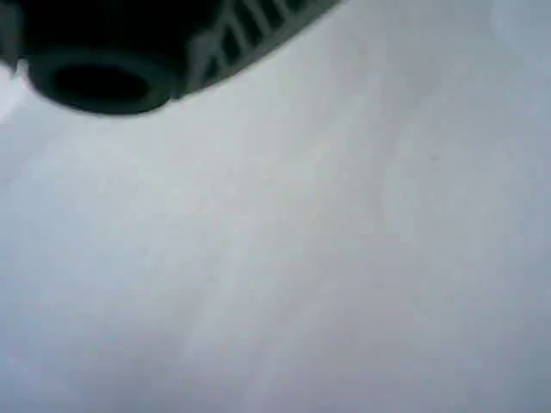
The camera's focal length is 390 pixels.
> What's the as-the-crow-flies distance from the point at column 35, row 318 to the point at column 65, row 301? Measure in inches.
1.0 in
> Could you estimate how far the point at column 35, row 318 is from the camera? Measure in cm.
24.0 cm
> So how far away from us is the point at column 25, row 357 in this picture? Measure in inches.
9.8 in
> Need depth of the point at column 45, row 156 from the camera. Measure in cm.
20.7 cm
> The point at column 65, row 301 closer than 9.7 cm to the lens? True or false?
false
